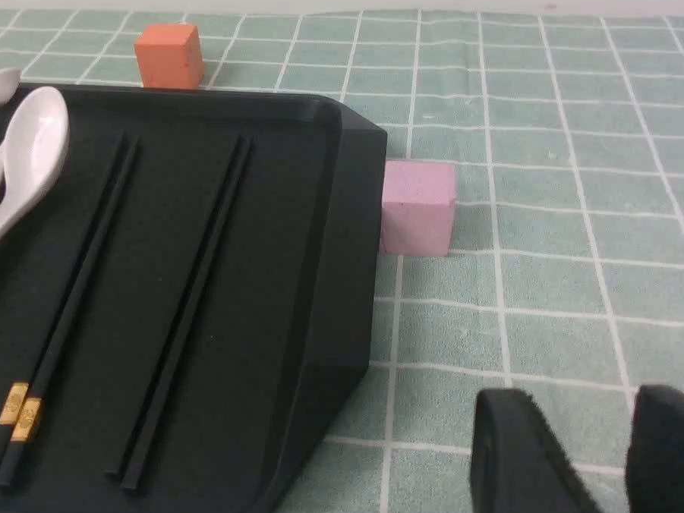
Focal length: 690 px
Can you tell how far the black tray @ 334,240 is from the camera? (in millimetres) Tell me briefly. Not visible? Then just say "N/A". The black tray @ 334,240 sits about 333 mm away.
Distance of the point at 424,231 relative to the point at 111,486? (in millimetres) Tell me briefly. approx 195 mm
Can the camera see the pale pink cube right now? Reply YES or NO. YES
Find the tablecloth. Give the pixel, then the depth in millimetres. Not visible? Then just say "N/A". 562,240, 383 mm
